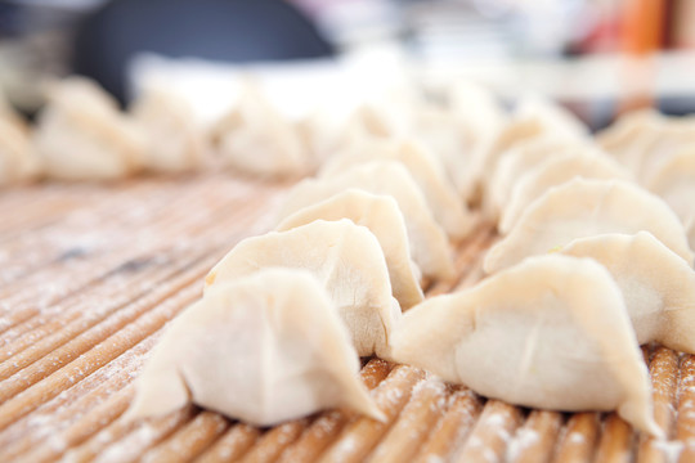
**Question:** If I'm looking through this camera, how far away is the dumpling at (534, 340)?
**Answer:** About 28.3 centimeters

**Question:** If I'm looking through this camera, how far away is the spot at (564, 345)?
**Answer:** About 28.0 centimeters

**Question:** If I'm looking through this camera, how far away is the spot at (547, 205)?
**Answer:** About 35.1 centimeters

